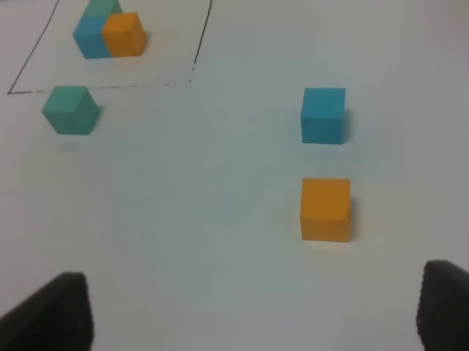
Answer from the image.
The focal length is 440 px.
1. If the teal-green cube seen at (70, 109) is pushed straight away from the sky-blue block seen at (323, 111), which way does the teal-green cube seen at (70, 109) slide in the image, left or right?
Left
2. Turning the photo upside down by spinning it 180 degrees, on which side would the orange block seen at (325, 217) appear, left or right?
Left
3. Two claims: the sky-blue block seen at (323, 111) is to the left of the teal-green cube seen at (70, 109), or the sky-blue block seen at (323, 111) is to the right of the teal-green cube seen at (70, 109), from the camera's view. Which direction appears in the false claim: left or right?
Left
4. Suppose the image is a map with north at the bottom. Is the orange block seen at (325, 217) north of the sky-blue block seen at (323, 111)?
Yes
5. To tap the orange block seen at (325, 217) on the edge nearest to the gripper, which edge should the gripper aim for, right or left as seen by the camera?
Left
